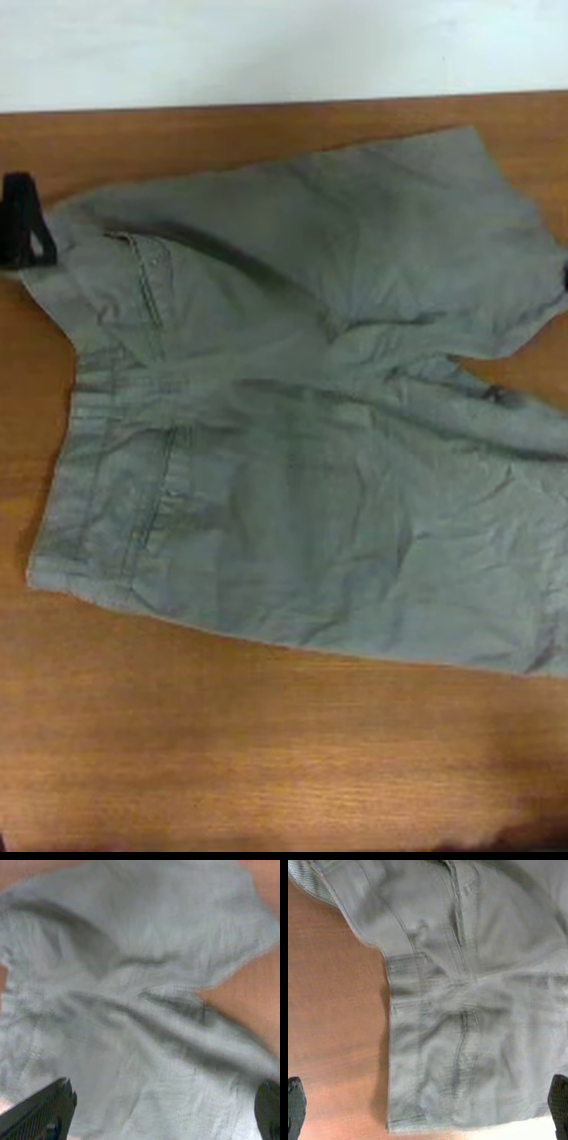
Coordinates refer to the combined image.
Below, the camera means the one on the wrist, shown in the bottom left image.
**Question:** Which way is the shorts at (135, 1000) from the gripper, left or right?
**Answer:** Left.

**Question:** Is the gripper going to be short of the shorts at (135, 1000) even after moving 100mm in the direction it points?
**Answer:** Yes.

